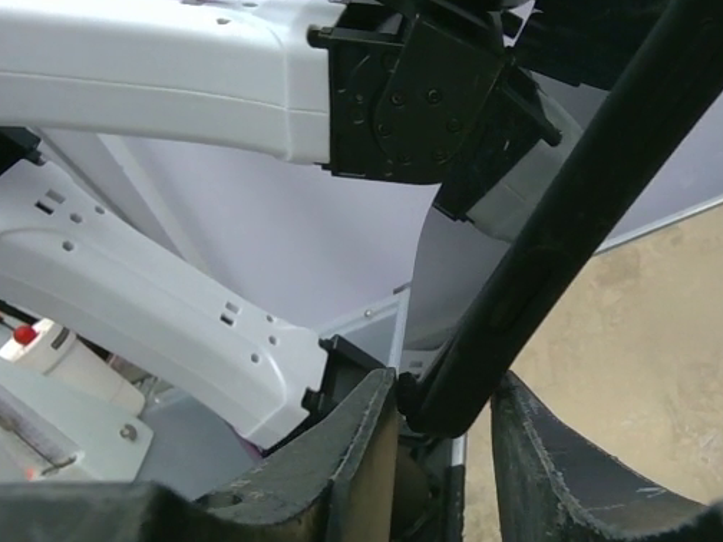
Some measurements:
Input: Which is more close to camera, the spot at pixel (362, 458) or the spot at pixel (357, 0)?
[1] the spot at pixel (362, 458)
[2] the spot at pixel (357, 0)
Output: 1
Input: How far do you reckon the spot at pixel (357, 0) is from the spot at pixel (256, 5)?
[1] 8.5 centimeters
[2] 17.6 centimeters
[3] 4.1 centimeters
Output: 3
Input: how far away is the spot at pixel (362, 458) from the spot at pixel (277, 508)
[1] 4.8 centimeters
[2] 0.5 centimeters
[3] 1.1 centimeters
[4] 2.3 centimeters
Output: 4
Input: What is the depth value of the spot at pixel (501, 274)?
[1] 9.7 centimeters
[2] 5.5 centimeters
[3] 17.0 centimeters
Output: 1
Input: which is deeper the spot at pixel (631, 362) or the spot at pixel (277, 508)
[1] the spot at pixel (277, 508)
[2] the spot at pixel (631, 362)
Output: 2
